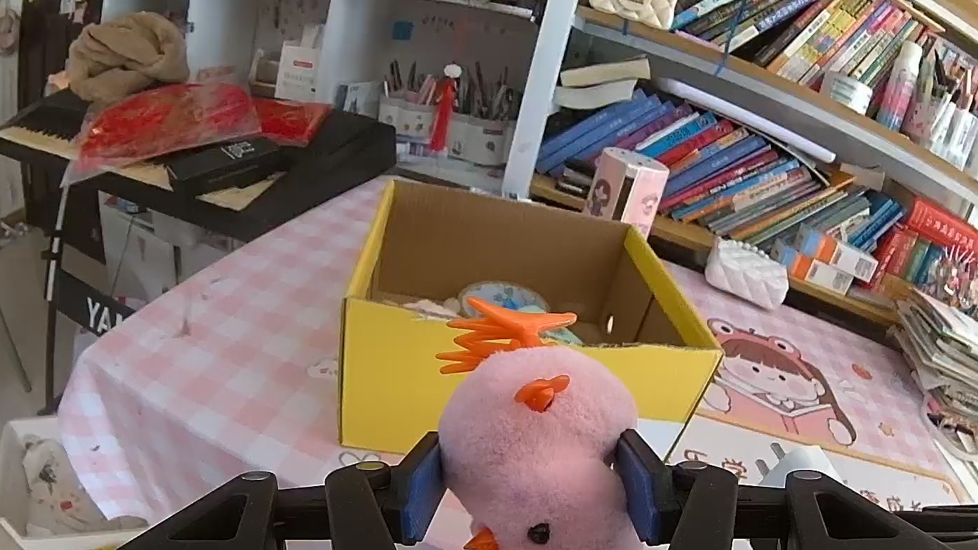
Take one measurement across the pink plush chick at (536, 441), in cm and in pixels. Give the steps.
Real size ≈ 4.4 cm
Endpoints: (440, 446), (617, 438)
Apparent size = √((617 - 440)² + (446 - 438)²) = 177 px
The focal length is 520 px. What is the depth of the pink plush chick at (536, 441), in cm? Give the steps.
Distance = focal length × real size / apparent size = 520 × 4.4 / 177 = 12.9 cm
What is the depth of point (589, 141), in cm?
82.6
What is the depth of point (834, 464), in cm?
44.8
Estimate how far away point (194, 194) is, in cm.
56.0
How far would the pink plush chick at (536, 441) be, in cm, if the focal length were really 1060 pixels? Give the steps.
Distance = focal length × real size / apparent size = 1060 × 4.4 / 177 = 26.4 cm
